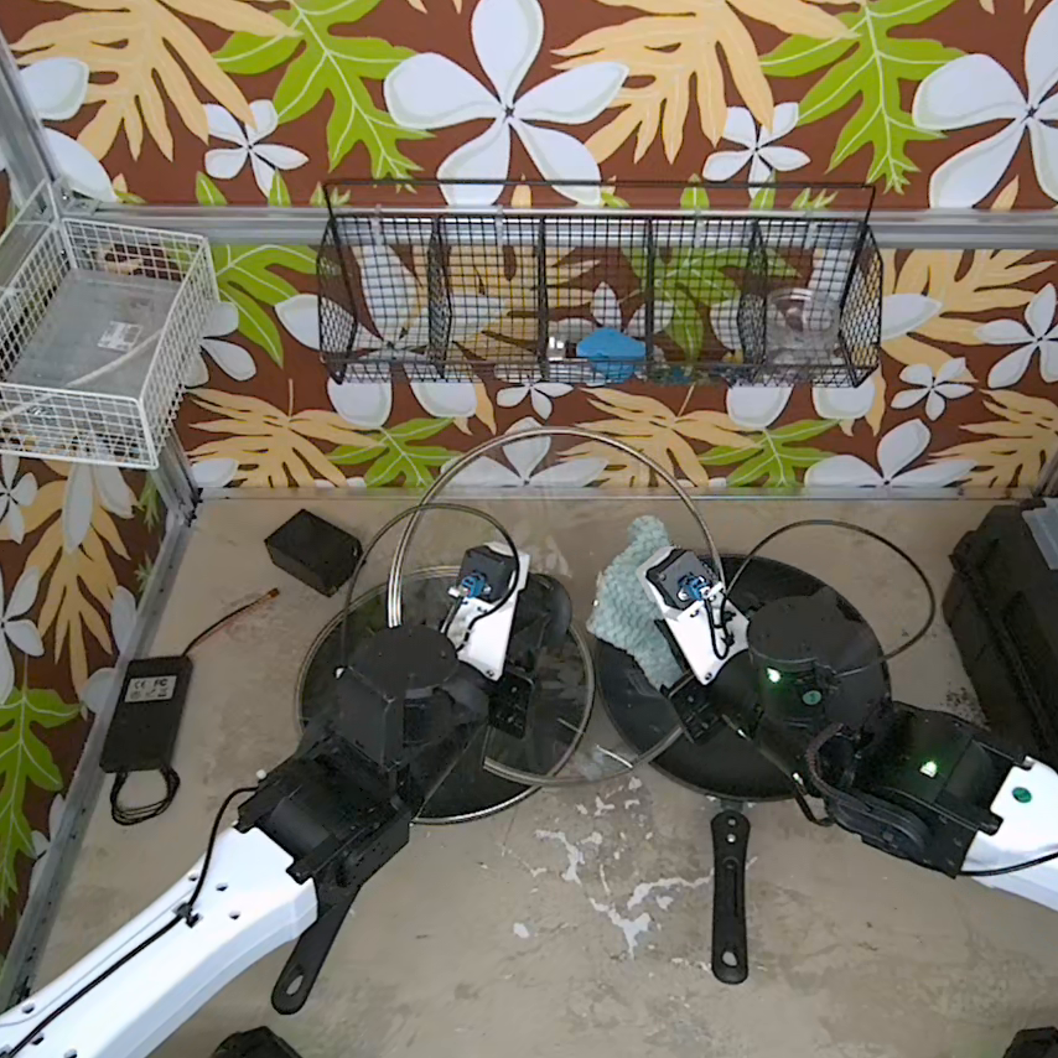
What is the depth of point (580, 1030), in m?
0.820
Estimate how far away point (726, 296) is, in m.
1.002
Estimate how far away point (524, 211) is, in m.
0.934
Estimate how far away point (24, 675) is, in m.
0.912
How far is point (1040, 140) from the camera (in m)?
0.901
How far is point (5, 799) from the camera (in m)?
0.888
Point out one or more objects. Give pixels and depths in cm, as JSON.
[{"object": "black power adapter", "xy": [149, 716], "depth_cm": 100.1}, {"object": "small black box", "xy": [323, 560], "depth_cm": 110.0}, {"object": "black wire basket", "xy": [615, 286], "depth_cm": 102.0}, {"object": "white wire basket", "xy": [82, 340], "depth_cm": 87.1}, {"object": "blue object in basket", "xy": [615, 352], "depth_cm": 95.2}]
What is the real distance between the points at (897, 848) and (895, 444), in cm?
81.7
